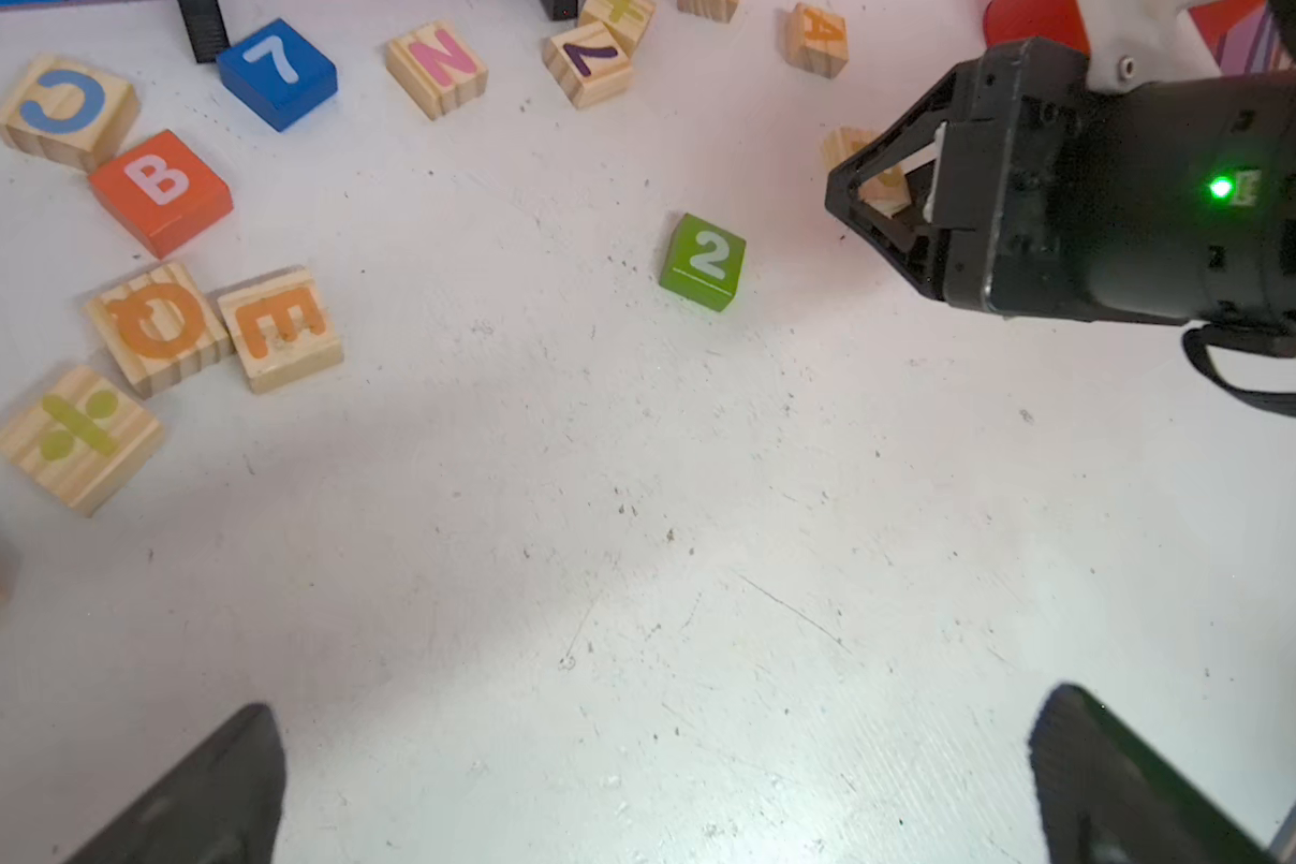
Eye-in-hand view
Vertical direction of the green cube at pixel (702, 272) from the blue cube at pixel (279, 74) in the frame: down
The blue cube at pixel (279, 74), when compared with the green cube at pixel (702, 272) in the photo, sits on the left.
